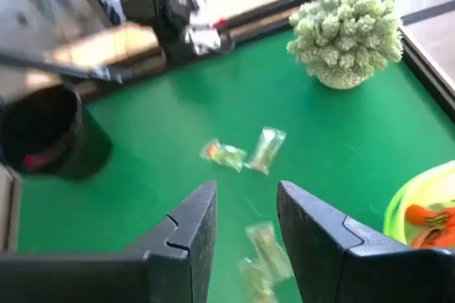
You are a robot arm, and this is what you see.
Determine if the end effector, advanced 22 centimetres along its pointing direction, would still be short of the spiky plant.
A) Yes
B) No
A
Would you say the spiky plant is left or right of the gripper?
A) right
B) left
A
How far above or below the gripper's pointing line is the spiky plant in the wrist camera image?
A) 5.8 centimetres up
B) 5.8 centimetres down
A
